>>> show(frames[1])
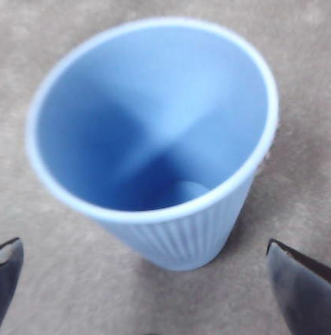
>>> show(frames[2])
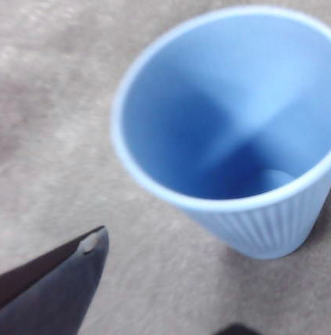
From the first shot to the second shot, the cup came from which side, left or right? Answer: left
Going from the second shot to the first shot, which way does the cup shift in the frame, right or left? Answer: left
